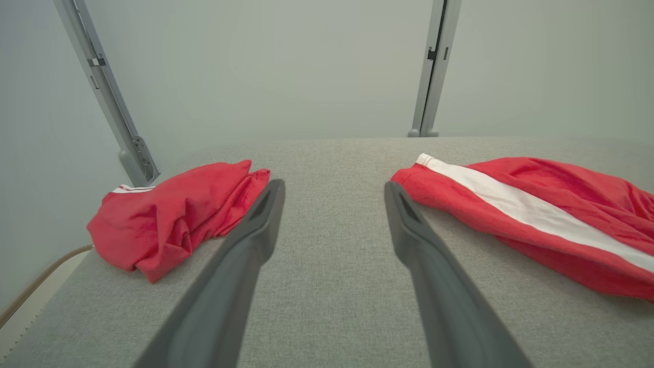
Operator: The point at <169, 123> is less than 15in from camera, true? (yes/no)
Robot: no
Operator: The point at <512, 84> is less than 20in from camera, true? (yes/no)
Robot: no
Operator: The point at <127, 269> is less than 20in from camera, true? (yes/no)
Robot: yes
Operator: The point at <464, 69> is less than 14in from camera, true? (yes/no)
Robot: no
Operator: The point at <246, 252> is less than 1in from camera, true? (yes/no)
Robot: no
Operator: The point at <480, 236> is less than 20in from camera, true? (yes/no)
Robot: yes
